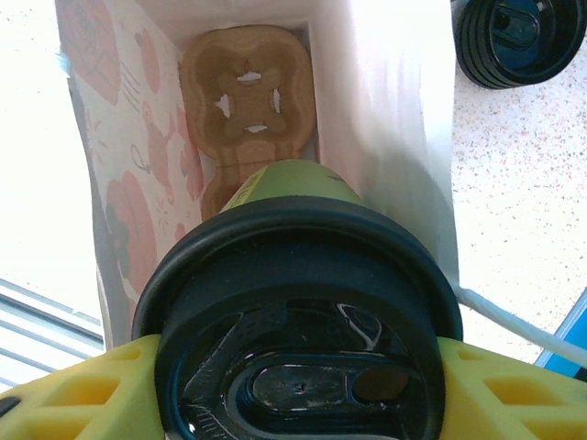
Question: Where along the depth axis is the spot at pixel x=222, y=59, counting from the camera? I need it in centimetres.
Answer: Somewhere near 29.8 cm.

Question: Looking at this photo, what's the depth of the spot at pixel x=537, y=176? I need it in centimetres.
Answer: The spot at pixel x=537, y=176 sits about 36.5 cm away.

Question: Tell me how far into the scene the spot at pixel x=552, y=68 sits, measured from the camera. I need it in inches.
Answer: It's 11.5 in away.

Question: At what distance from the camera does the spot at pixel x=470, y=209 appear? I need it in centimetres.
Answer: 36.8 cm or so.

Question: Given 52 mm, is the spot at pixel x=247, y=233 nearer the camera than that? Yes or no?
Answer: No

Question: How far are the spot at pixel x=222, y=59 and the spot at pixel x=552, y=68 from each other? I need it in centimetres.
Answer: Around 27.2 cm.

